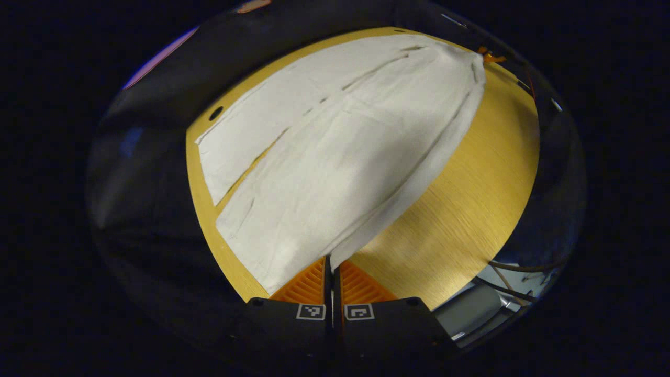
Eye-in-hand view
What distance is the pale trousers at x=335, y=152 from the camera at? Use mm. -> 190
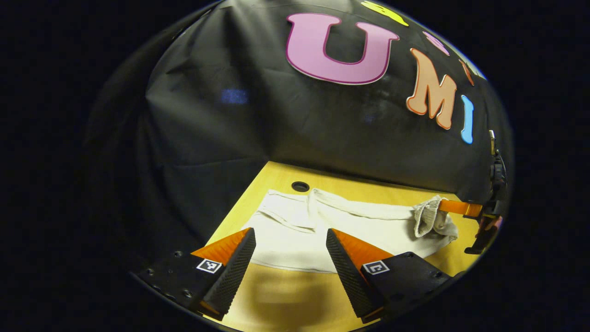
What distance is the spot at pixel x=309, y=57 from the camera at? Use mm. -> 125
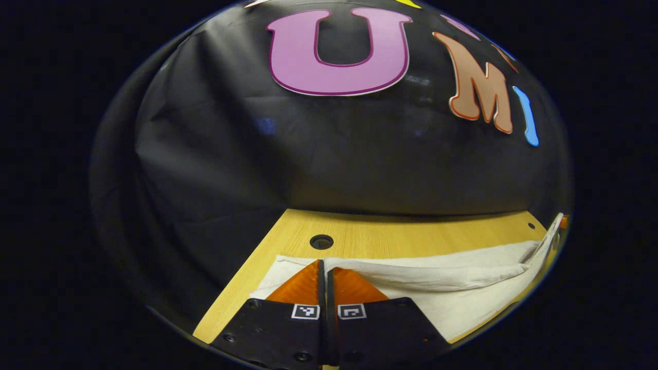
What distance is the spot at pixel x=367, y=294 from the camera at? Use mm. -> 79
